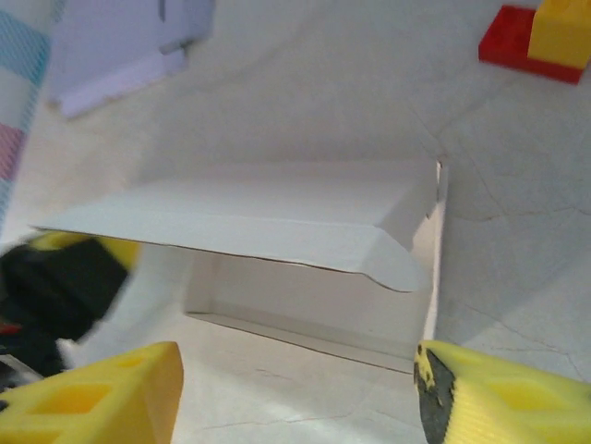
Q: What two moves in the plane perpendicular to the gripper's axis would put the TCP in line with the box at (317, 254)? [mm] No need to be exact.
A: Right 7 mm and up 8 mm.
